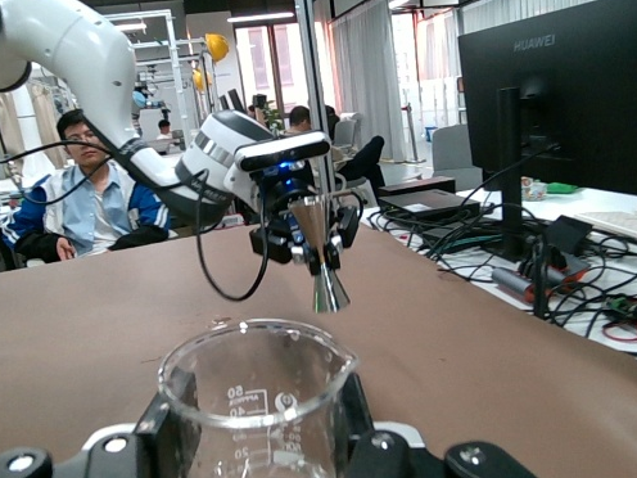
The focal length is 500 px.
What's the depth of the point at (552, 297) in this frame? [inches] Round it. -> Roughly 31 in from the viewpoint.
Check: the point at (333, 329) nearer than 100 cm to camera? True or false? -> True.
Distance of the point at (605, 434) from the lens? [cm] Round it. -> It's about 49 cm away.
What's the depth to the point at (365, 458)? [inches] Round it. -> It's 4 in away.
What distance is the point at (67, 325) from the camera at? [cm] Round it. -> The point at (67, 325) sits about 90 cm away.
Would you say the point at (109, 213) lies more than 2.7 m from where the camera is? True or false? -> False.
